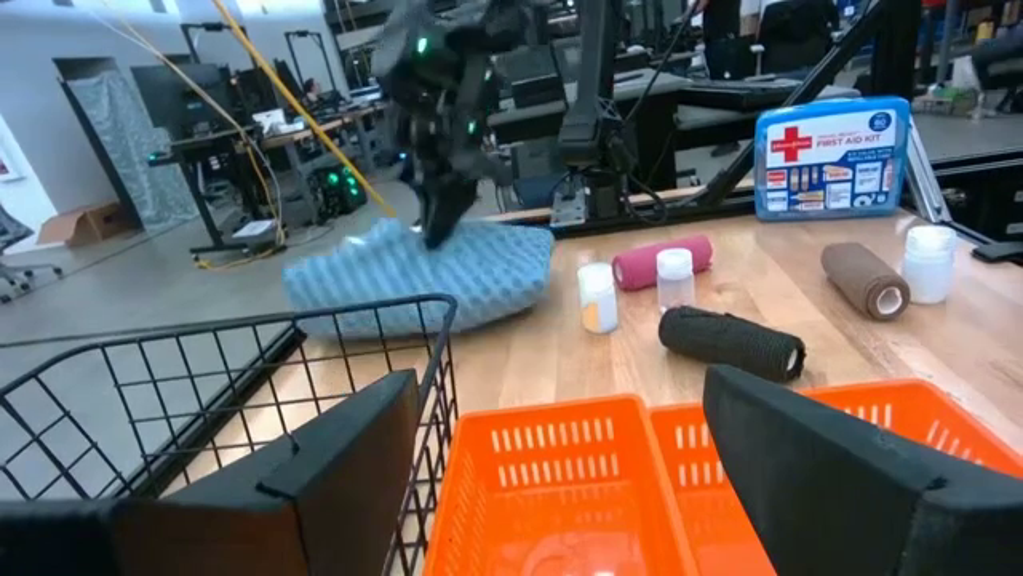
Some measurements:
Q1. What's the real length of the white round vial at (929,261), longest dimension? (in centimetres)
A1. 6.3

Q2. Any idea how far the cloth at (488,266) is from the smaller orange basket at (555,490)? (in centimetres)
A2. 28.1

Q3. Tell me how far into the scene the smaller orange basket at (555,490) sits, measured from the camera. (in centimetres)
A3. 32.4

